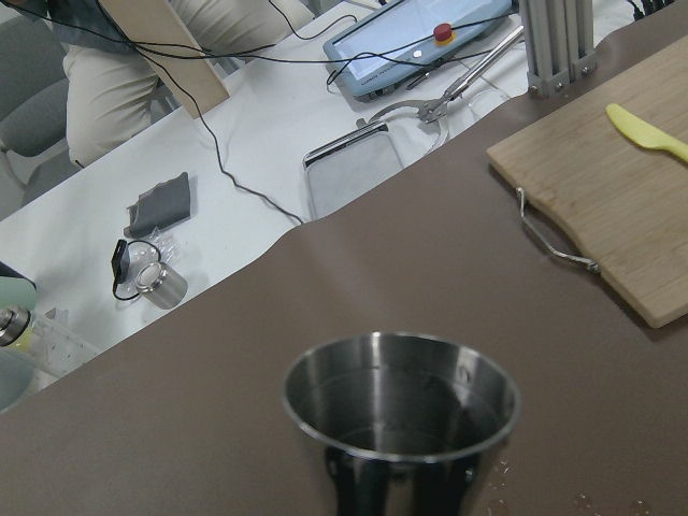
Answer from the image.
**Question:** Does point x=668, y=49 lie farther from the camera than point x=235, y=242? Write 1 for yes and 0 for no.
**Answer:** 0

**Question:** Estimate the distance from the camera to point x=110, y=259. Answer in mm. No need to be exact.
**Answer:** The depth is 887 millimetres.

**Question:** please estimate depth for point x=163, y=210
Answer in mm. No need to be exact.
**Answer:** It's roughly 880 millimetres from the lens.

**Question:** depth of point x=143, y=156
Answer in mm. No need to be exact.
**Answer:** That's 1060 millimetres.

